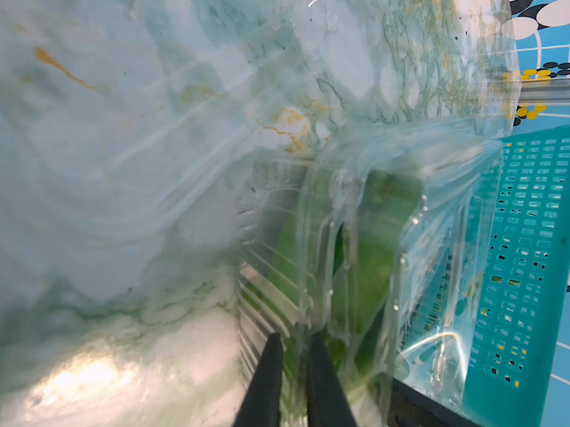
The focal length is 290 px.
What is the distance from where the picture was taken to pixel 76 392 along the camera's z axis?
9.4 centimetres

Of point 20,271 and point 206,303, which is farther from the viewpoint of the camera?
point 206,303

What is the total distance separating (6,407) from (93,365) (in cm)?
1.9

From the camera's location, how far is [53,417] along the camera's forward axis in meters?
0.09

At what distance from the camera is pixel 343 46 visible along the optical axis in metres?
0.15

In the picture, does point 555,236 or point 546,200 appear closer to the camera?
point 555,236

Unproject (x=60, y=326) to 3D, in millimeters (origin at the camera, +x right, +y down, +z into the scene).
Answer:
(-64, 30, 87)

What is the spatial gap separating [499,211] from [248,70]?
1.022ft

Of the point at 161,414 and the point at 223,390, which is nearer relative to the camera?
the point at 161,414

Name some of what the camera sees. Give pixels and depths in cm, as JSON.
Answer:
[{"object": "teal basket", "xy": [523, 255], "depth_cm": 26.4}]

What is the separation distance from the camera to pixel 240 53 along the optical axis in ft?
0.35

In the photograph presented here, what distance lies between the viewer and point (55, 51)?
0.07 meters

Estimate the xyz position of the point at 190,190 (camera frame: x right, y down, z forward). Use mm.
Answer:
(-34, -8, 104)

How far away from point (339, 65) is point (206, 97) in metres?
0.08

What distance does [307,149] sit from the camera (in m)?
0.14

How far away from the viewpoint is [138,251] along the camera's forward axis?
0.10m

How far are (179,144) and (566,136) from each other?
399mm

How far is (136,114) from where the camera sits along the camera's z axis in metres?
0.09
